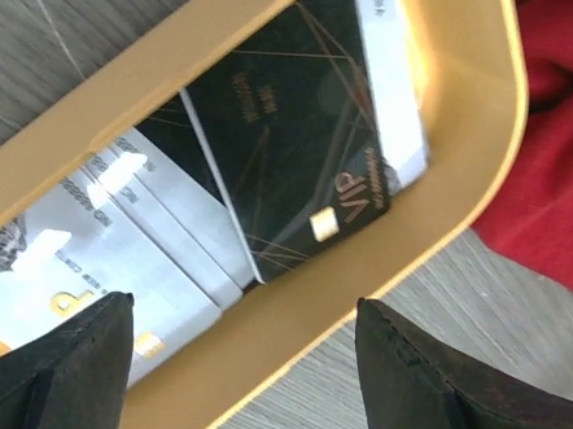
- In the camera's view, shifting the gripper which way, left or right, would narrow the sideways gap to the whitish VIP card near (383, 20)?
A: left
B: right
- B
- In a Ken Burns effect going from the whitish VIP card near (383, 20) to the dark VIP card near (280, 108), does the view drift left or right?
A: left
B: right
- A
